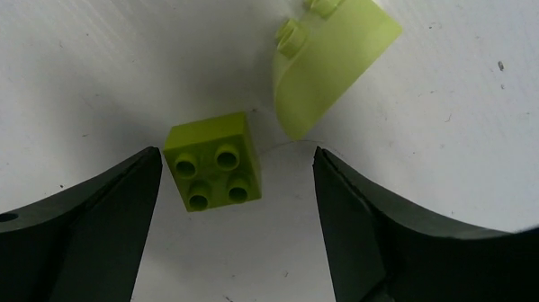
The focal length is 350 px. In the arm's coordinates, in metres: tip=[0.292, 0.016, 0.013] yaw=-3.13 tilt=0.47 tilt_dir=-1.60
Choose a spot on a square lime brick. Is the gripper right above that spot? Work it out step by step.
Square lime brick: pixel (211, 161)
Going straight down, the gripper lands at: (236, 155)
Error right in the image ≈ -0.009 m
Error up in the image ≈ 0.007 m
Image right, in the arm's axes = (cos(yaw), sin(yaw)) = (cos(-3.13), sin(-3.13)) = (-1.000, -0.012)
Image up, in the arm's axes = (-sin(yaw), cos(yaw)) = (0.012, -1.000)
Move = error right * image right + error up * image up = -0.009 * (-1.000, -0.012) + 0.007 * (0.012, -1.000) = (0.009, -0.007) m
Target = tip + move = (0.292, 0.016) + (0.009, -0.007) = (0.301, 0.009) m
Length of the move = sqrt(0.009^2 + (-0.007)^2) = 0.011 m
Lined up (within 0.02 m)? 0.011 < 0.02, so yes
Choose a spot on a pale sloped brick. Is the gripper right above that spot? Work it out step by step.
Pale sloped brick: pixel (333, 57)
Going straight down, the gripper lands at: (236, 155)
Error right in the image ≈ 0.030 m
Error up in the image ≈ 0.050 m
Image right, in the arm's axes = (cos(yaw), sin(yaw)) = (cos(-3.13), sin(-3.13)) = (-1.000, -0.012)
Image up, in the arm's axes = (-sin(yaw), cos(yaw)) = (0.012, -1.000)
Move = error right * image right + error up * image up = 0.030 * (-1.000, -0.012) + 0.050 * (0.012, -1.000) = (-0.029, -0.050) m
Target = tip + move = (0.292, 0.016) + (-0.029, -0.050) = (0.263, -0.034) m
Length of the move = sqrt((-0.029)^2 + (-0.050)^2) = 0.058 m
Lined up (within 0.02 m)? 0.058 >= 0.02, so no
